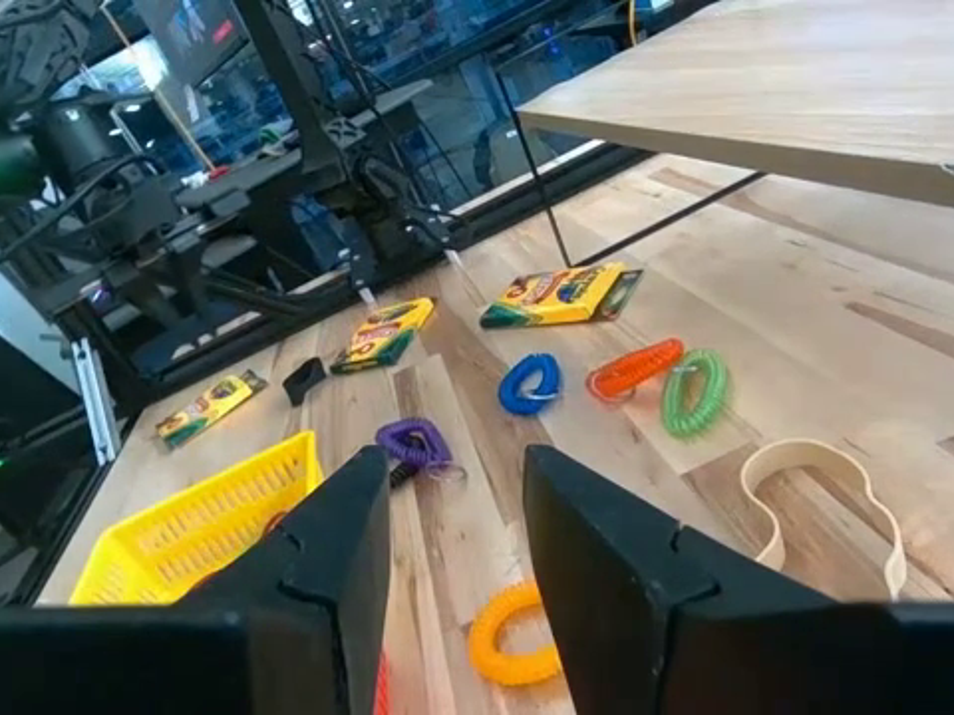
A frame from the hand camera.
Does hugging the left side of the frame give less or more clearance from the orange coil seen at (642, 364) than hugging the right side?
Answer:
more
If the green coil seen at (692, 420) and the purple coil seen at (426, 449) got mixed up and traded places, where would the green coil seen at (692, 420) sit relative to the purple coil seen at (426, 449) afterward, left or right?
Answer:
left
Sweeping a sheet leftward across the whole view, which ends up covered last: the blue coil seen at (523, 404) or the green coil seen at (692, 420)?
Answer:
the blue coil
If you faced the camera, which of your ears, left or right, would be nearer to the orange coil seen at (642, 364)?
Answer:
left
